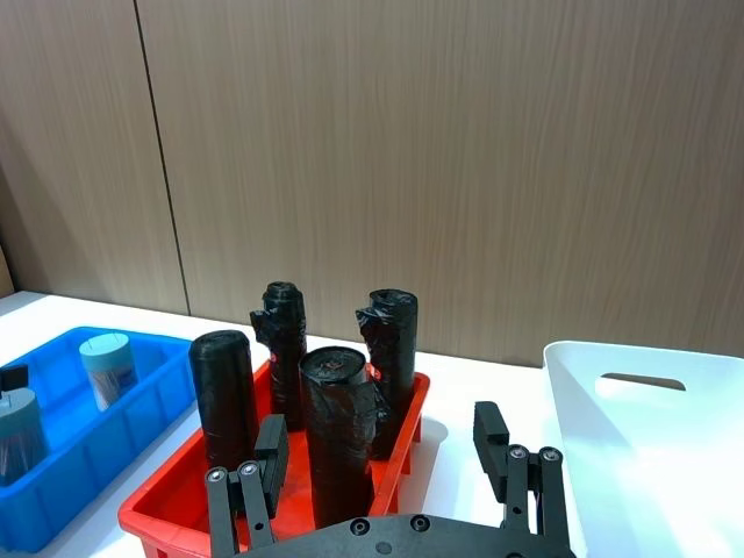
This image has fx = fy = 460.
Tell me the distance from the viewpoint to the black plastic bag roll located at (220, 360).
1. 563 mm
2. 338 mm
2
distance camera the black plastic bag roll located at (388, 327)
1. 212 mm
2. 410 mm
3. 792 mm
2
